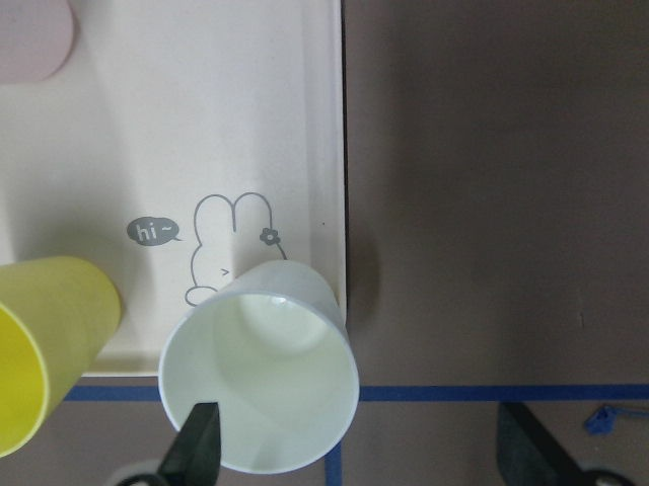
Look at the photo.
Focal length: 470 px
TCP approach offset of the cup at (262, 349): 77 mm
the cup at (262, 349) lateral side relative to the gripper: Left
